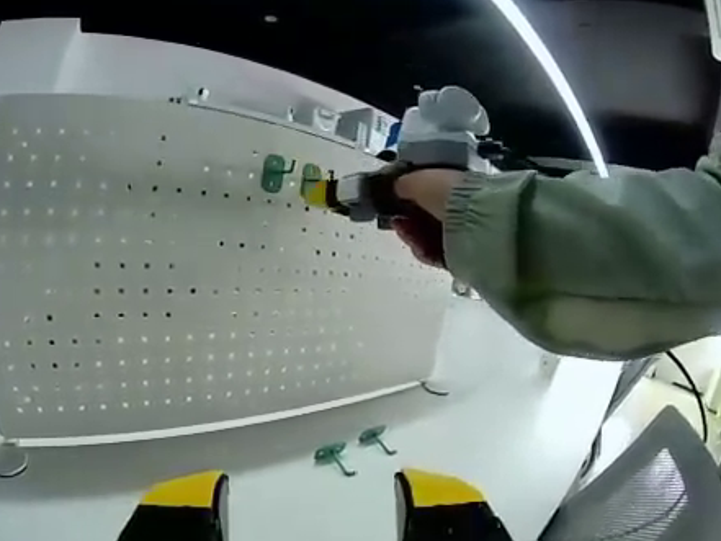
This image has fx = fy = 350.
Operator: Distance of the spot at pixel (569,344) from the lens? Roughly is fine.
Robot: about 19 centimeters
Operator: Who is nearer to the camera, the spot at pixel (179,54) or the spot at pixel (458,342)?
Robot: the spot at pixel (458,342)
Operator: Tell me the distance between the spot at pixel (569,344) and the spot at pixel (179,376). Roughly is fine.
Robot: about 37 centimeters
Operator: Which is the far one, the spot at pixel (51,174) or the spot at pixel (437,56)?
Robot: the spot at pixel (437,56)
